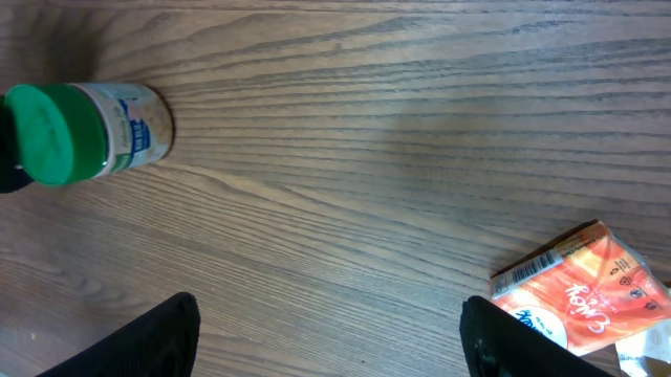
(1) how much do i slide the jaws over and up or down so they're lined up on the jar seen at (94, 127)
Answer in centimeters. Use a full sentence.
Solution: To aim the arm at the jar seen at (94, 127), jog it 16.2 cm left and 1.3 cm up.
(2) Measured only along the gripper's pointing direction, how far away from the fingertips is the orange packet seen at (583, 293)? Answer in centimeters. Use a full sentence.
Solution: The approach depth from the fingertips to the orange packet seen at (583, 293) is about 7.1 cm.
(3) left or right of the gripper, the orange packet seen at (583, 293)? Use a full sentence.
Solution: In the photo, the orange packet seen at (583, 293) is found to the right of the gripper.
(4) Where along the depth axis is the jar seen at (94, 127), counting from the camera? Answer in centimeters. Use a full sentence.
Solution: Seen from the camera, the jar seen at (94, 127) lies at a depth of 22.8 cm.
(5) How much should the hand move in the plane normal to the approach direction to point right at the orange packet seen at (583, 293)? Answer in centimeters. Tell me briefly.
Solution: The gripper should go 13.5 cm right and 5.7 cm down.
